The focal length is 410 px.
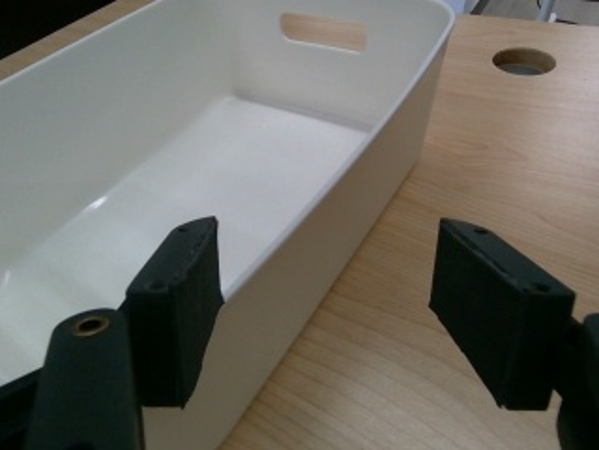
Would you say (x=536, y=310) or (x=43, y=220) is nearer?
(x=536, y=310)

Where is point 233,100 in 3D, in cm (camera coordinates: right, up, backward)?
(-5.8, 10.8, -35.3)

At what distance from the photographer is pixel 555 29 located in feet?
1.266

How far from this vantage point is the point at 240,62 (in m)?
0.337

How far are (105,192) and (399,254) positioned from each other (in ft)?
0.674

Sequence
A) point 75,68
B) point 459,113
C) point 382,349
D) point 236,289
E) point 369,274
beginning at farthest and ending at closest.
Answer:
point 459,113 → point 75,68 → point 369,274 → point 382,349 → point 236,289

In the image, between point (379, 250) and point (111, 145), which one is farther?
point (111, 145)

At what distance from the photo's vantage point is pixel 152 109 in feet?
0.983

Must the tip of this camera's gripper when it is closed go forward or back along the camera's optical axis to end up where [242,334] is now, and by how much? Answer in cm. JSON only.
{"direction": "forward", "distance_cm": 2.1}

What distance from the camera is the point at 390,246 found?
234 mm

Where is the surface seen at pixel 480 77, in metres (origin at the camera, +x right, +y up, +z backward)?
(0.151, 0.123, -0.343)

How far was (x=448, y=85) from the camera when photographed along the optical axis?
34.0 cm

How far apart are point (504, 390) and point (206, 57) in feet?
1.046

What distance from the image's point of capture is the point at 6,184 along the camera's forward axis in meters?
0.232

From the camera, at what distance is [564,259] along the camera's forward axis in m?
0.217

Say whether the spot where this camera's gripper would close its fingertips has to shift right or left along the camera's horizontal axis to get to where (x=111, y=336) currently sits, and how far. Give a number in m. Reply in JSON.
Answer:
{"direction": "left", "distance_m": 0.036}

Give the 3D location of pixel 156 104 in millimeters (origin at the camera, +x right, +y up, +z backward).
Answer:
(-107, 90, -301)

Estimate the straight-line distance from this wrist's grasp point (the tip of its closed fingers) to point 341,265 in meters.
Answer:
0.103

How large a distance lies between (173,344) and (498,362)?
0.197 feet

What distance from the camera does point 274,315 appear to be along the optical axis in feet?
0.502

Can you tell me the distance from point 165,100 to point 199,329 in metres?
0.267

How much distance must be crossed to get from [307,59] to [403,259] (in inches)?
6.66

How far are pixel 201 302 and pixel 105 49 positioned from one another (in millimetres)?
244

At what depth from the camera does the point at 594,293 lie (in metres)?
0.203

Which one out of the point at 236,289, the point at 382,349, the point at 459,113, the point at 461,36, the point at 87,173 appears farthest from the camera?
the point at 461,36

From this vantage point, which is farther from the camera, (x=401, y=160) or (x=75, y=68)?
(x=75, y=68)

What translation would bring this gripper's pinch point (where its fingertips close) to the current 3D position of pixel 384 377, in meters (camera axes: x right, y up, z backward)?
(0.032, -0.063, -0.073)
